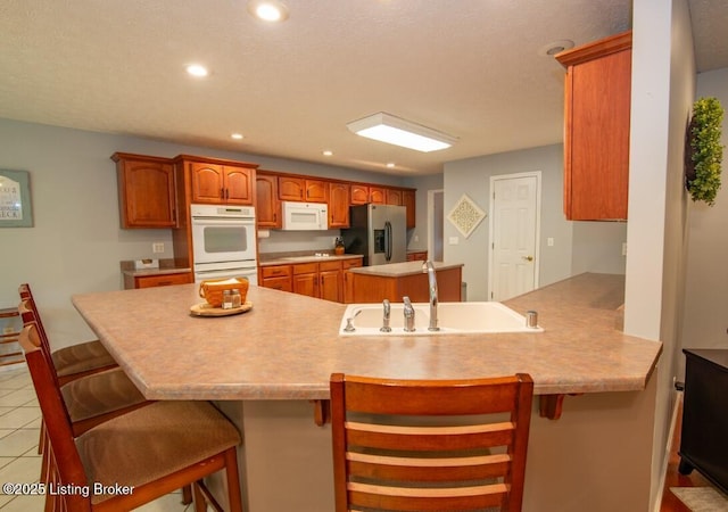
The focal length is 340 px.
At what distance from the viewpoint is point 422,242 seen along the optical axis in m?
6.81

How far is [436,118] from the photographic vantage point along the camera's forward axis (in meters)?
3.30

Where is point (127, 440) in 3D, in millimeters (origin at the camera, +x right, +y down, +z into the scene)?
(-722, 565, 1055)

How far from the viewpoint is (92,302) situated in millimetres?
2023

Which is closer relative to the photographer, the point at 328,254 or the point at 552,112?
the point at 552,112

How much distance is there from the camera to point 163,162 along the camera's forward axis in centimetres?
383

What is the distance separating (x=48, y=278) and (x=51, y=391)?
3.48 meters

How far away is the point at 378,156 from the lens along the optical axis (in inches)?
198

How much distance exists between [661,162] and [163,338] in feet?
6.25

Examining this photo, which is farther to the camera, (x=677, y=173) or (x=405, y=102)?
(x=405, y=102)

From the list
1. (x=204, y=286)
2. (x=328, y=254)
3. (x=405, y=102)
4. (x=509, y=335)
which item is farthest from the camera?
(x=328, y=254)

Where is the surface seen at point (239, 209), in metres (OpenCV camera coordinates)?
(-1.49, -0.55, 4.12)

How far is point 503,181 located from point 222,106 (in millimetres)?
3749

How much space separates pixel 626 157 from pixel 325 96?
212 centimetres

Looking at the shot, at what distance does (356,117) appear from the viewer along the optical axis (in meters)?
3.26

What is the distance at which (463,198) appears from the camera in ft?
17.4

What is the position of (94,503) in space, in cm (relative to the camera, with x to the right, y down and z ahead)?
(-70, 64, 90)

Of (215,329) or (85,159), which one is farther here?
(85,159)

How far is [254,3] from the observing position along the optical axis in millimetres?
1619

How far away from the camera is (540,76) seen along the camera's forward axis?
245 centimetres

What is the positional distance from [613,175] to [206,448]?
1.74 m

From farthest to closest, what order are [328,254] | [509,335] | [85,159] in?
[328,254], [85,159], [509,335]

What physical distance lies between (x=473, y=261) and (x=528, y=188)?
1.28 meters
